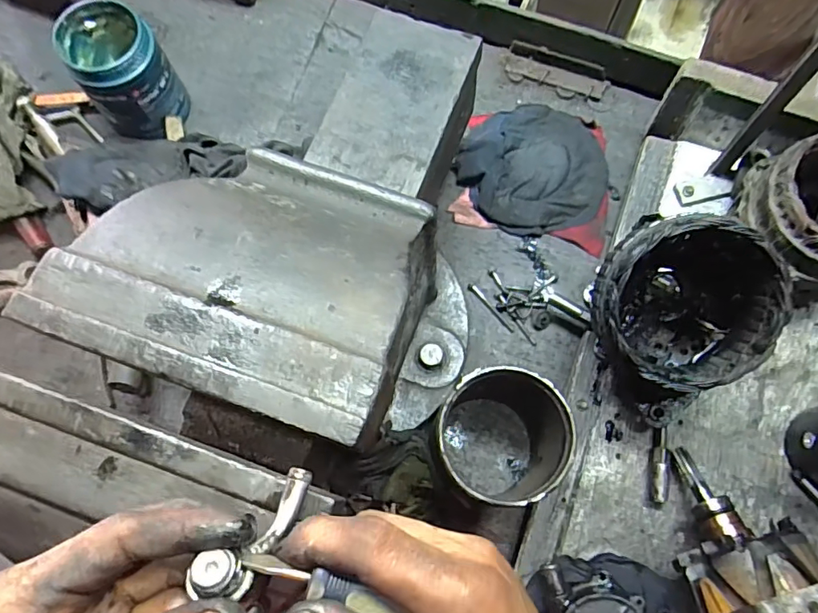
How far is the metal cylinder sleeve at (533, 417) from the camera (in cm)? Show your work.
Opposite edges: (433, 436), (575, 436)
Real size ≈ 12.8 cm
Apparent size = 575 - 433 = 142 px
Focal length ≈ 520 px
Distance from the camera = focal length * real size / apparent size = 520 * 12.8 / 142 = 46.9 cm
